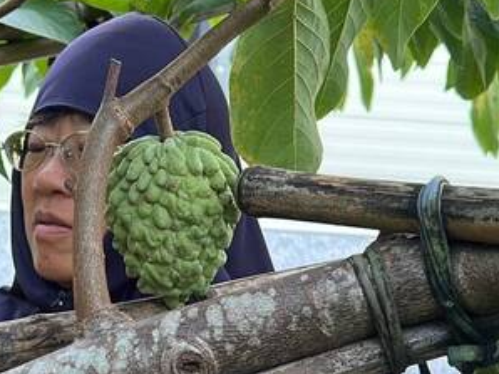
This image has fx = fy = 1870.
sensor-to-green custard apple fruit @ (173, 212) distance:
4 feet
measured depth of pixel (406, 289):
4 feet
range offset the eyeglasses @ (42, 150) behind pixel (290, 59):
2 feet
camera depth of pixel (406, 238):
4 feet
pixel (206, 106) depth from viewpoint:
6 feet
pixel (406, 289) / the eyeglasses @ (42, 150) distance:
3 feet
